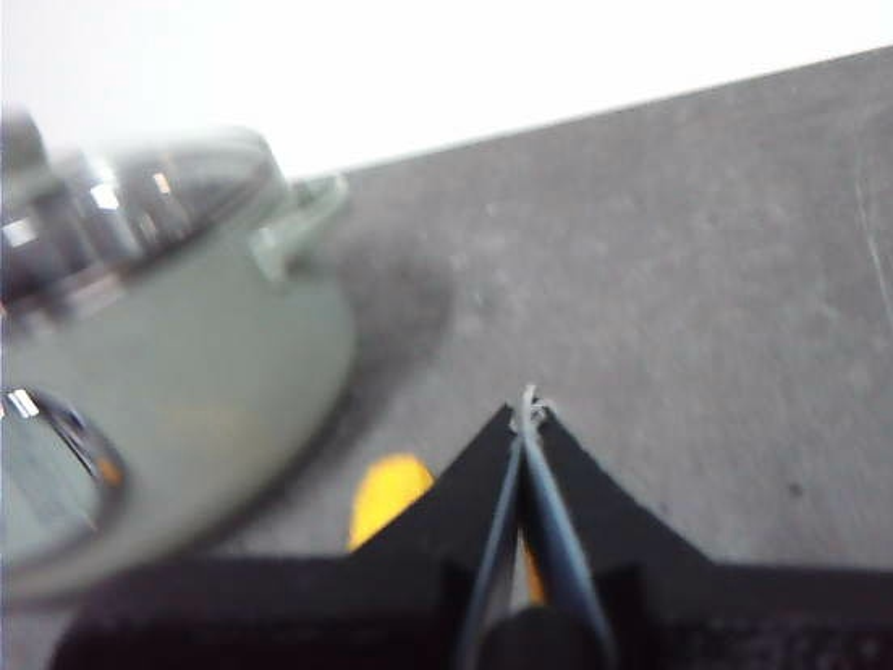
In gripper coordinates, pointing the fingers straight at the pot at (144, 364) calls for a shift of 16cm to the left and 7cm down.
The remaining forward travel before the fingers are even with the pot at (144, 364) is 16cm.
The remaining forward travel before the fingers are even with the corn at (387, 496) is 15cm.
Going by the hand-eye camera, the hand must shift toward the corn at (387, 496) down.
